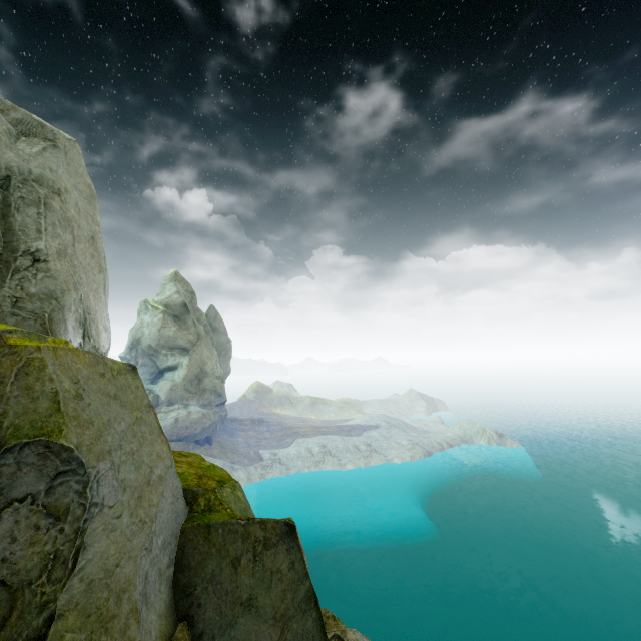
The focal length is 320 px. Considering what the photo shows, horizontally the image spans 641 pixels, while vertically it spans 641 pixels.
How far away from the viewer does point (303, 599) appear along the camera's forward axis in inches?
352

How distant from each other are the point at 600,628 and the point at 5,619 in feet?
152

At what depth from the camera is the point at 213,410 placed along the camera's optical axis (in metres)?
50.3

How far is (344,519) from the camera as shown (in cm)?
3666

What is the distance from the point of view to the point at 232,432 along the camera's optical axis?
175ft

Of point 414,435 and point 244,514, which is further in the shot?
point 414,435

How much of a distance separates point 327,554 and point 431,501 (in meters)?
19.3

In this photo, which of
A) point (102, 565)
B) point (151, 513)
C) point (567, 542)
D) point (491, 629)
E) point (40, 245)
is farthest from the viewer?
point (567, 542)

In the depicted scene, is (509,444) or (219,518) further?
(509,444)

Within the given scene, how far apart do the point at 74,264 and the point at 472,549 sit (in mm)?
52762

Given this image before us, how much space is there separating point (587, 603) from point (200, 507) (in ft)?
149

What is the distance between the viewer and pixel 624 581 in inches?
1403

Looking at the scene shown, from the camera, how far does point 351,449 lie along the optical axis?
5088 centimetres

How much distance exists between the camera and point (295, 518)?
36.0 meters

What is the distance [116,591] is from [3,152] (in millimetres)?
11948

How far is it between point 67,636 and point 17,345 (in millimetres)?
5282

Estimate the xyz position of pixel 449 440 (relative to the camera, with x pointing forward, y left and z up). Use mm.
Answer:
(57688, -23165, -21543)

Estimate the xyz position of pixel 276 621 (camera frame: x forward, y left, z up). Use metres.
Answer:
(8.29, 1.13, -7.78)

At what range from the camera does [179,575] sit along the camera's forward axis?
7.71 meters

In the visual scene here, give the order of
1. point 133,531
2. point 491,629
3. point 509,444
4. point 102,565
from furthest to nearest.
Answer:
point 509,444 > point 491,629 > point 133,531 > point 102,565

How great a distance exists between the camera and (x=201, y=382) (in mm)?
52500

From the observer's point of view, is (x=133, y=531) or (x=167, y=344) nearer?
(x=133, y=531)

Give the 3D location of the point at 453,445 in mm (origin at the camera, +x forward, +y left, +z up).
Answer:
(56875, -23550, -22128)
